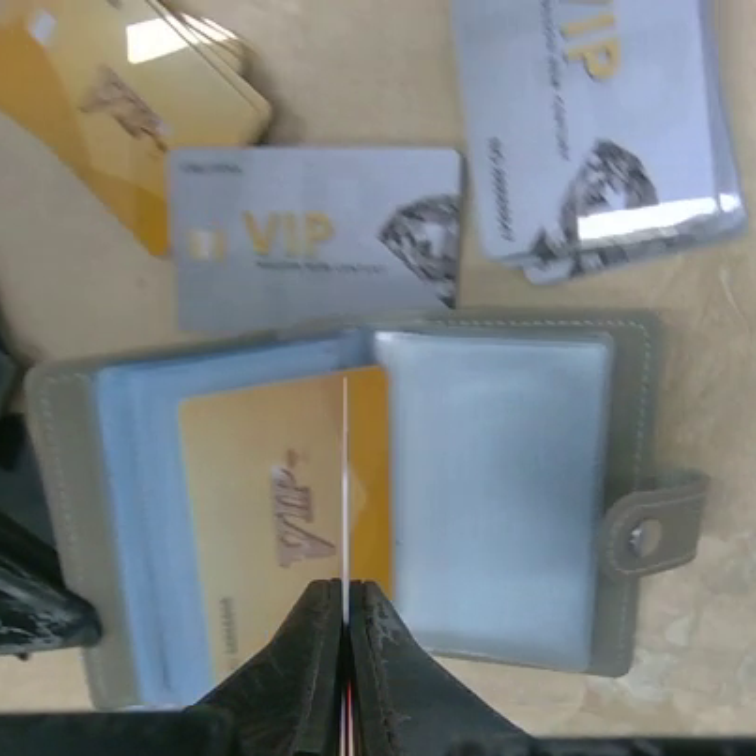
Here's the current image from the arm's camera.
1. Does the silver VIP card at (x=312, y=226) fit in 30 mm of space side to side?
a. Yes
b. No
b. No
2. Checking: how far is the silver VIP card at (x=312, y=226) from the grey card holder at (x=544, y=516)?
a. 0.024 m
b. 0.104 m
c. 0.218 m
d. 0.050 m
b. 0.104 m
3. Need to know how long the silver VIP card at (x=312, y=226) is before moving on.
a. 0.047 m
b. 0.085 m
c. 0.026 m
b. 0.085 m
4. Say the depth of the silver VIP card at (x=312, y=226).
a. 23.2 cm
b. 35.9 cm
a. 23.2 cm
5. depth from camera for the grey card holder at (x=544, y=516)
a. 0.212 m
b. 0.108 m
a. 0.212 m
